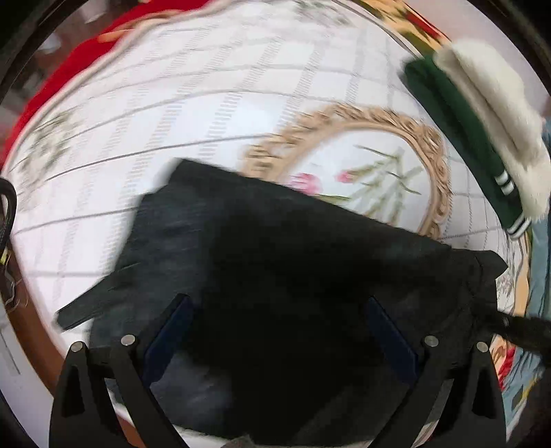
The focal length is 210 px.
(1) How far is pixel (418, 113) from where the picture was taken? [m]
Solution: 0.243 m
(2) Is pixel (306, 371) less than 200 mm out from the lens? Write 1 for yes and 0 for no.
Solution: 1
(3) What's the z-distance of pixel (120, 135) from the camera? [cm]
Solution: 17.6 cm
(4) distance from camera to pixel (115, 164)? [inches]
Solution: 6.8 in
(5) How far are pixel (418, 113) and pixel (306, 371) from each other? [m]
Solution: 0.379 m
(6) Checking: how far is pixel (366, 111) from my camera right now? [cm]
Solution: 21.9 cm
